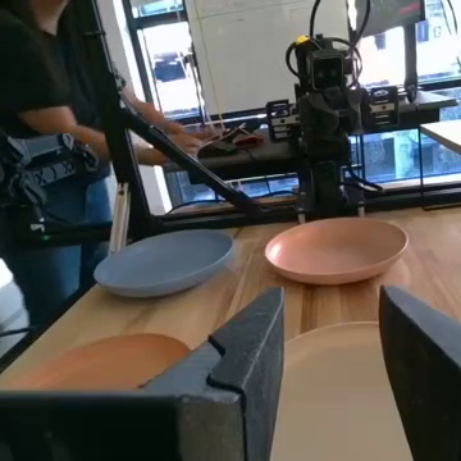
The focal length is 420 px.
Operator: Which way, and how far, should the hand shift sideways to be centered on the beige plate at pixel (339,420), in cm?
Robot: right: 2.4
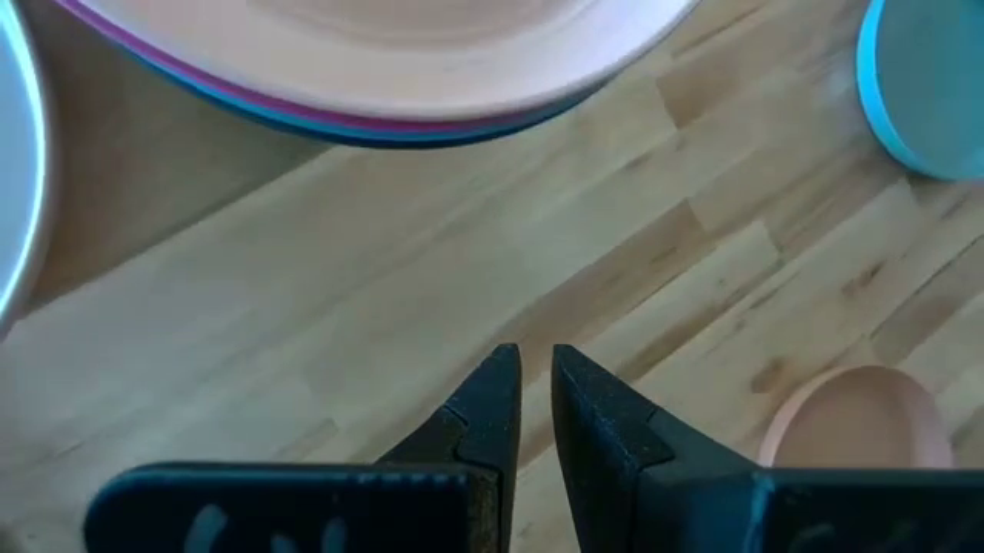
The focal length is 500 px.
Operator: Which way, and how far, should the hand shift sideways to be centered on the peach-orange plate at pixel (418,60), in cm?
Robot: left: 2.8
